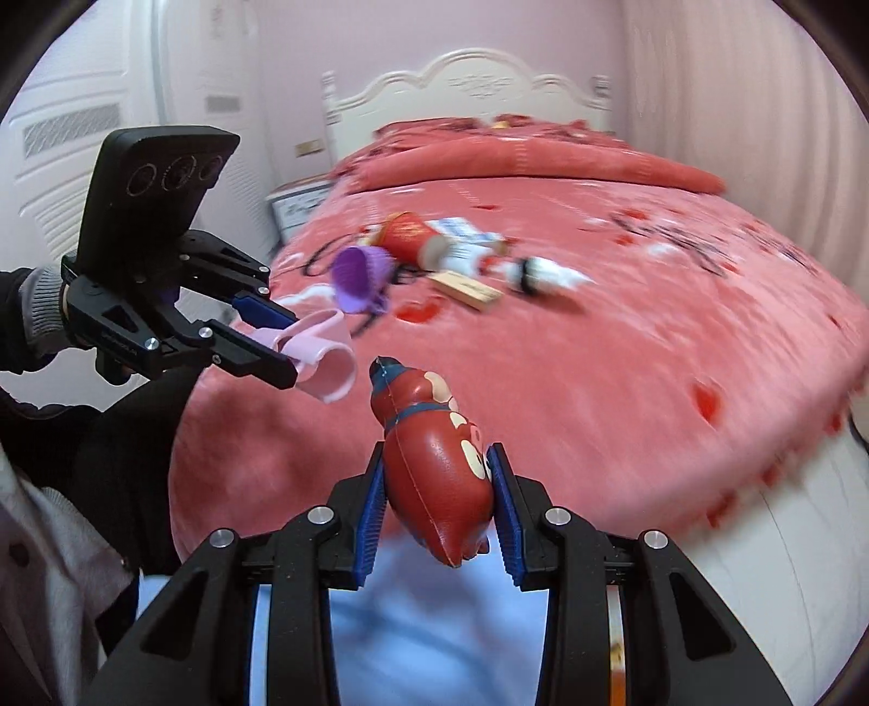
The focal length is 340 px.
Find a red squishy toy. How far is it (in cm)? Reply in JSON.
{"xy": [435, 462], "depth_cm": 9.7}
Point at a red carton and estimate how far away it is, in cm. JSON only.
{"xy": [405, 237], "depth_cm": 39.8}
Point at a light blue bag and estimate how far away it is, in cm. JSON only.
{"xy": [435, 641], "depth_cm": 12.5}
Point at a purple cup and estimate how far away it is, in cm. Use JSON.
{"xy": [360, 277], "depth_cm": 36.4}
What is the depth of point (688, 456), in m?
0.22
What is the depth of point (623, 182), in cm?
95.2
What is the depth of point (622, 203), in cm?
69.5
